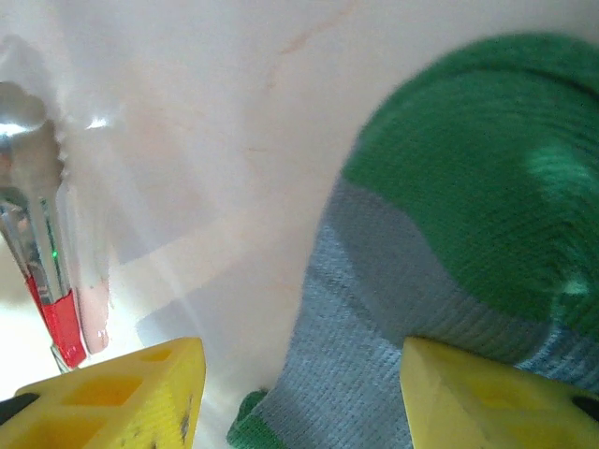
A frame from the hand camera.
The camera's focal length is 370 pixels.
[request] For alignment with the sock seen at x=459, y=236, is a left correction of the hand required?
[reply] No
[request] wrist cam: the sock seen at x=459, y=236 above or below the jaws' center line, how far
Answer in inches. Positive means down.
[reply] -1.4
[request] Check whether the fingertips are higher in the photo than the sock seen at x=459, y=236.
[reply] No
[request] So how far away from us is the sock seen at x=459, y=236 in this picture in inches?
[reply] 2.9
